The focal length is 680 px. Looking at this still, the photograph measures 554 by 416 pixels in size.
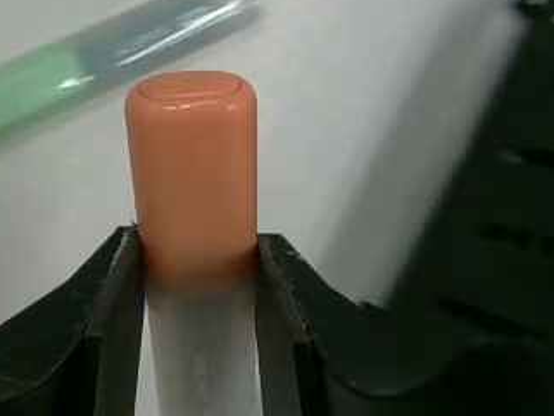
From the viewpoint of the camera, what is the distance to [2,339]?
0.279 ft

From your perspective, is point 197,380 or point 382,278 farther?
point 382,278

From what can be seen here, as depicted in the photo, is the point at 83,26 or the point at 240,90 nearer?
the point at 240,90

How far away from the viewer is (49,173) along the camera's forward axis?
24.4cm

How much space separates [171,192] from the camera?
0.411 ft

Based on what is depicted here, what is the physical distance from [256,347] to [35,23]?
15.5 centimetres

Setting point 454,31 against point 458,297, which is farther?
point 454,31

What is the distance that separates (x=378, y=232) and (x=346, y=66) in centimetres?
7.3

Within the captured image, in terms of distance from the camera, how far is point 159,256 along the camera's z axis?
0.14 m

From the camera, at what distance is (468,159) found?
0.29 m

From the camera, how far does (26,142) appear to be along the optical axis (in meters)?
0.24

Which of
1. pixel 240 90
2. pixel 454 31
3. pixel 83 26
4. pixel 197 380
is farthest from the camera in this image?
pixel 454 31

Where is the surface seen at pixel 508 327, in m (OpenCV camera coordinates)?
(0.073, 0.038, 0.231)

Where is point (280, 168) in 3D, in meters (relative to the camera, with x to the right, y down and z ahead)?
(0.001, -0.017, 0.280)

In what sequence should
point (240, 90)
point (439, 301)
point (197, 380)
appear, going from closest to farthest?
point (240, 90) < point (197, 380) < point (439, 301)

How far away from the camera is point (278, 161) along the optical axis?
27.9 cm

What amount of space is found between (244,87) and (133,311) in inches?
1.76

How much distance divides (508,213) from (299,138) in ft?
0.27

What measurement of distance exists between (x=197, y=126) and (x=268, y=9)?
163 mm

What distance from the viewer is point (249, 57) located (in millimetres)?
268

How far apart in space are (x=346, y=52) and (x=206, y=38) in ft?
0.21

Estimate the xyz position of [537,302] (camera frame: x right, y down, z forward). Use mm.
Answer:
(81, 29, 227)

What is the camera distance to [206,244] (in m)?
0.13
